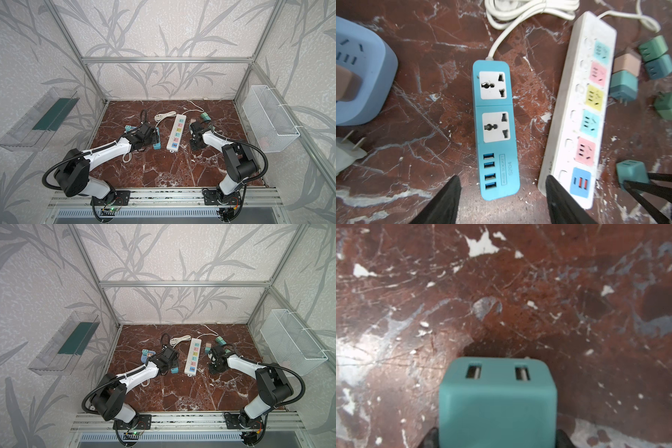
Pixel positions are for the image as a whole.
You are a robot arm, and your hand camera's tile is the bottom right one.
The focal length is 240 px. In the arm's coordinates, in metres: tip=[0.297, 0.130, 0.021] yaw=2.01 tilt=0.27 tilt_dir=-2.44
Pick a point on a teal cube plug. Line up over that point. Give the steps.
Teal cube plug: at (498, 419)
Spot straight below the gripper: (489, 439)
Gap right in the picture: about 0.004 m
Gap up in the picture: about 0.017 m
Picture right, in the arm's axes = (cos(yaw), sin(yaw)) = (cos(2.01), sin(2.01)) = (-0.425, 0.905)
Picture up, in the arm's axes = (-sin(yaw), cos(yaw)) = (-0.905, -0.425)
Move = gap right * picture right + gap up * picture up = 0.004 * (-0.425, 0.905) + 0.017 * (-0.905, -0.425) = (-0.017, -0.004) m
Goal = tip + move = (0.297, 0.130) + (-0.017, -0.004) = (0.280, 0.126) m
Distance to move = sqrt((-0.017)^2 + (-0.004)^2) = 0.017 m
Lined up before moving (within 0.02 m)? 0.017 < 0.02, so yes
